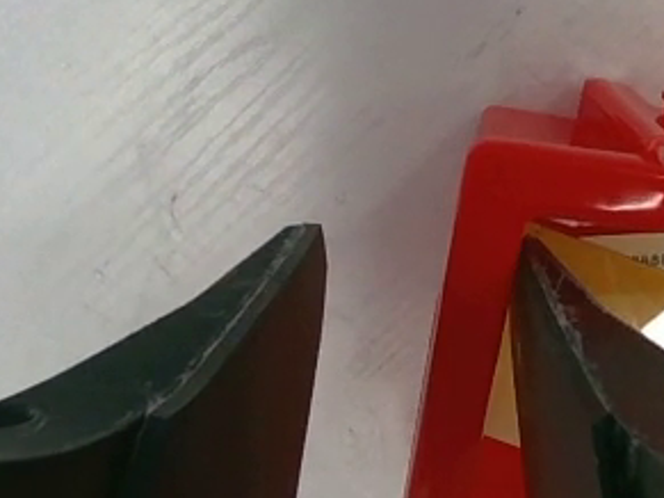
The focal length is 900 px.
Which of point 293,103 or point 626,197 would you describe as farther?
point 293,103

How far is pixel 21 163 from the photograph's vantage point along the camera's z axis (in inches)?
8.31

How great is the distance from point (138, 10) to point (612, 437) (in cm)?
15.6

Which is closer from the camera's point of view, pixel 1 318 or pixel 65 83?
pixel 65 83

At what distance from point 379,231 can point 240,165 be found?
1.38 inches

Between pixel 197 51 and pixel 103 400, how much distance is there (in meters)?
0.129

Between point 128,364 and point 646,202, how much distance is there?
0.073m

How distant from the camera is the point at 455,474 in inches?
5.43

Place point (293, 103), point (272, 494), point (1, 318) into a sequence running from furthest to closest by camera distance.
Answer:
point (1, 318) → point (293, 103) → point (272, 494)

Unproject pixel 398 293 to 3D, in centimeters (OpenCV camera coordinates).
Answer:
(1.6, 1.0, 21.5)

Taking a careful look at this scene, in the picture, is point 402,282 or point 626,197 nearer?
point 626,197

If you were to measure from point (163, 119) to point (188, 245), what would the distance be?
0.030 meters

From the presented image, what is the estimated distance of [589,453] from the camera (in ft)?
0.216

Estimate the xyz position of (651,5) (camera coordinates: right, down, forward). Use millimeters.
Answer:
(70, -53, 186)

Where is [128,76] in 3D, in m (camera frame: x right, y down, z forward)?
(-0.044, -0.038, 0.202)

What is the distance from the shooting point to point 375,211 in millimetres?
208

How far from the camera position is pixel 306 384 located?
140 mm

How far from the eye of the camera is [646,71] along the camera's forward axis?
0.626 feet

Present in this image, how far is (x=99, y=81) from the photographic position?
7.98 inches

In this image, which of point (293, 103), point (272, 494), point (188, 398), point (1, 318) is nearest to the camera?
point (188, 398)

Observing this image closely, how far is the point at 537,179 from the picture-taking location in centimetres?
12.3

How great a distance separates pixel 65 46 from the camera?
20.1 centimetres
